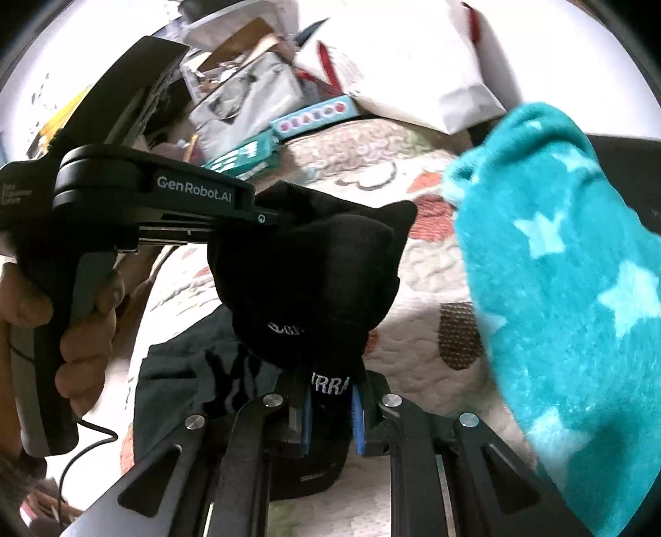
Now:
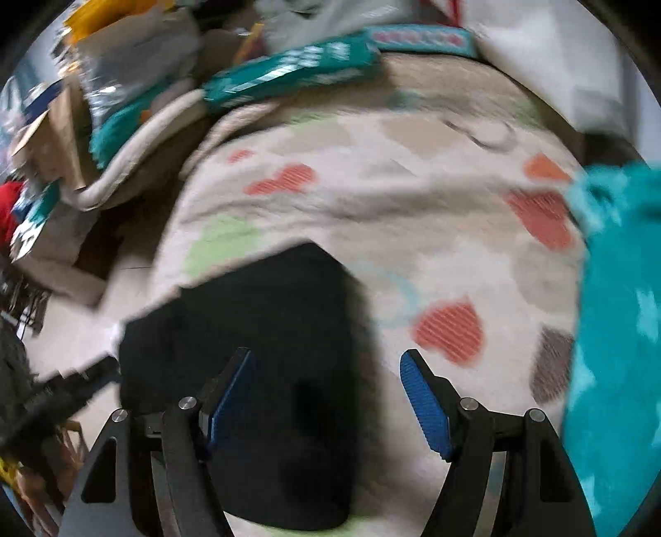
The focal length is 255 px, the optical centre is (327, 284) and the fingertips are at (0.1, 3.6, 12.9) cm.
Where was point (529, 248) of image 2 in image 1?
[414, 250]
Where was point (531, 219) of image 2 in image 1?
[415, 227]
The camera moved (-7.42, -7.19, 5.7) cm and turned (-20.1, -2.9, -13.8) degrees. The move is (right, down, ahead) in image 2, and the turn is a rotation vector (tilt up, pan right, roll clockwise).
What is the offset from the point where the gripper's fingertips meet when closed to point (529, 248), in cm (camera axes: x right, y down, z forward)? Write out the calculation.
Same point in image 1: (414, 250)
Lens distortion: too large to triangulate
Depth ≈ 20.1 cm
Right of the camera ≈ 21.1 cm
Down from the camera ≈ -3.7 cm
From the fingertips = (right, down, depth) - fingertips = (21.1, -3.7, 20.1) - (0.1, 3.6, 12.9) = (21.0, -7.3, 7.2) cm
Between the fingers? no
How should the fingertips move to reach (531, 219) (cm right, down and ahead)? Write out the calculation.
Same point in image 1: (415, 227)
Lens distortion: too large to triangulate
Depth ≈ 20.5 cm
Right of the camera ≈ 22.4 cm
Down from the camera ≈ -7.1 cm
From the fingertips = (right, down, depth) - fingertips = (22.4, -7.1, 20.5) - (0.1, 3.6, 12.9) = (22.3, -10.7, 7.6) cm
Between the fingers? no
